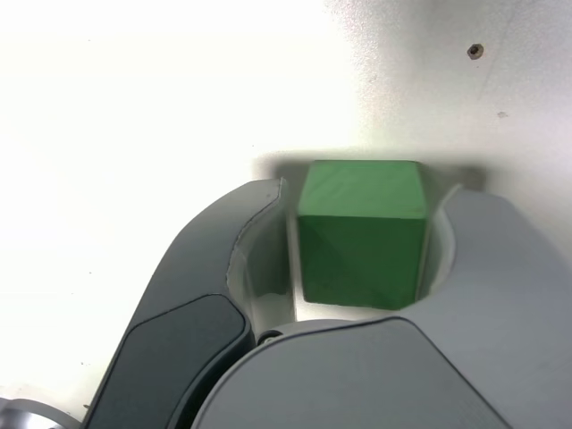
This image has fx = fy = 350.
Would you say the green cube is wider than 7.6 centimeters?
no
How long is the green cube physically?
~5.4 centimeters
